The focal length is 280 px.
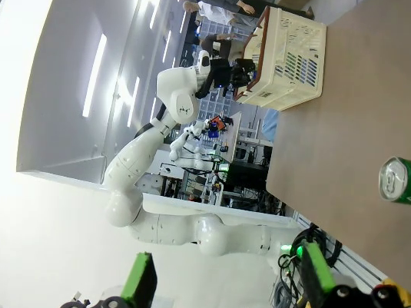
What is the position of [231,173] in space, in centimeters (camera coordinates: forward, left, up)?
(289.6, -27.3, -20.0)

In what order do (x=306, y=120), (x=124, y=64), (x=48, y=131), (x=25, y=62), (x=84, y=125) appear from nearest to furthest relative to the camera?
(x=306, y=120)
(x=25, y=62)
(x=48, y=131)
(x=84, y=125)
(x=124, y=64)

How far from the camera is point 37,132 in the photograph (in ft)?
6.753

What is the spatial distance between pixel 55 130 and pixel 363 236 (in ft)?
8.602

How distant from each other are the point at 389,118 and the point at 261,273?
1822 mm

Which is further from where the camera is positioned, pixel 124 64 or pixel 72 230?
pixel 124 64

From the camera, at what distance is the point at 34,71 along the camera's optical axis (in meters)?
1.831

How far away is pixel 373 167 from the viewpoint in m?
0.458

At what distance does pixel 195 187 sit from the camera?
364.8 cm

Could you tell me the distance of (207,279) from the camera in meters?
1.934

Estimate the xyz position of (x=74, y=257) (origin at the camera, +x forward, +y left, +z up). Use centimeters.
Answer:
(186.7, 100.2, -78.2)

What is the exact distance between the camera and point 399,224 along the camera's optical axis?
0.354 meters

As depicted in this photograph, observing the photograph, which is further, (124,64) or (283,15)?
(124,64)

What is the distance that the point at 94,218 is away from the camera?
1.850m

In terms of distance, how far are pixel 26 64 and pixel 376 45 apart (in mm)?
2180

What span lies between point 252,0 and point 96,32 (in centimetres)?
176.5

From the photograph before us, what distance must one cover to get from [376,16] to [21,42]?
7.436 feet

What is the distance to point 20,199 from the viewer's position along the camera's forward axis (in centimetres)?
180.9

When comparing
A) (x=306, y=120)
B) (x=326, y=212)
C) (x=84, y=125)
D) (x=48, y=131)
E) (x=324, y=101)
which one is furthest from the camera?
(x=84, y=125)

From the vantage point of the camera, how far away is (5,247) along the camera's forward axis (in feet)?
6.002

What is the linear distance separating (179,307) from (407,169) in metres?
2.129

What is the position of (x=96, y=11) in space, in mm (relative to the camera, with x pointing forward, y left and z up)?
(2645, 1202, 1575)

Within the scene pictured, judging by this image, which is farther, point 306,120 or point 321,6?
point 321,6
